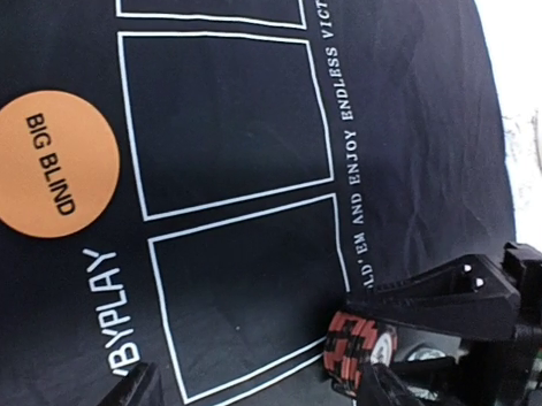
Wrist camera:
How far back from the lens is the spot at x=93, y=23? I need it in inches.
About 4.8 inches
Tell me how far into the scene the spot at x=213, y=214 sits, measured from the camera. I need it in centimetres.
About 15.1 centimetres
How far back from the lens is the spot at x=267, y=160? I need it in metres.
About 0.167 metres
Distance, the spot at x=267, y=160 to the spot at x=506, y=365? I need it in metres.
About 0.137 metres
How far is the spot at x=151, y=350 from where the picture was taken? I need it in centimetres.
About 13.5 centimetres
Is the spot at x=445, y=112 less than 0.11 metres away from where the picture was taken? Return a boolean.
False
